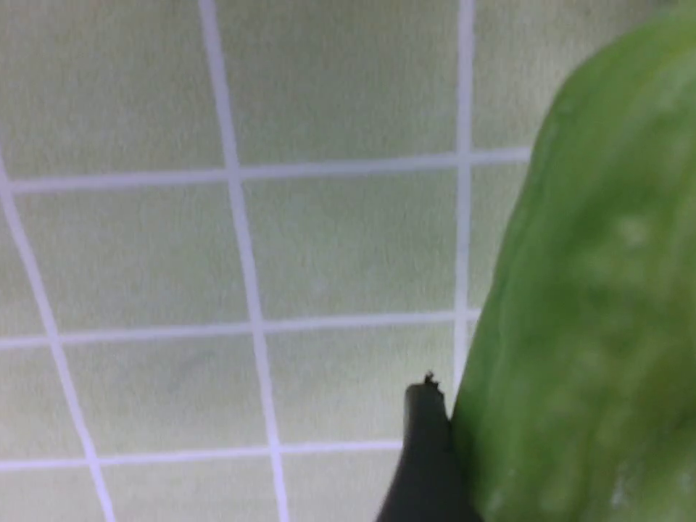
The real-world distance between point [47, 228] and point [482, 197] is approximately 9.5 cm.
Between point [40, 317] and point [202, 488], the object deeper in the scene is point [202, 488].
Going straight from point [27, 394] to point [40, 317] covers 2.3 cm.
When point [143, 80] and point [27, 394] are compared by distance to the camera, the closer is point [143, 80].
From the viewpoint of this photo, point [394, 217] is 14.5 cm away.
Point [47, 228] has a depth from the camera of 14.3 cm.
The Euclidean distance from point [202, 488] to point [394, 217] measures 9.3 cm.
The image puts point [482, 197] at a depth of 14.3 cm.
